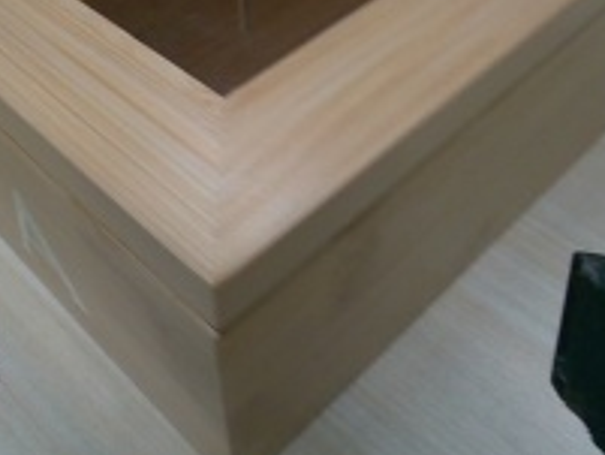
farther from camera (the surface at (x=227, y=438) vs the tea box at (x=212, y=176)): The surface at (x=227, y=438)
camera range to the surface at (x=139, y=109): 9.5 cm
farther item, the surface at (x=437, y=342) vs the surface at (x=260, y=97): The surface at (x=437, y=342)
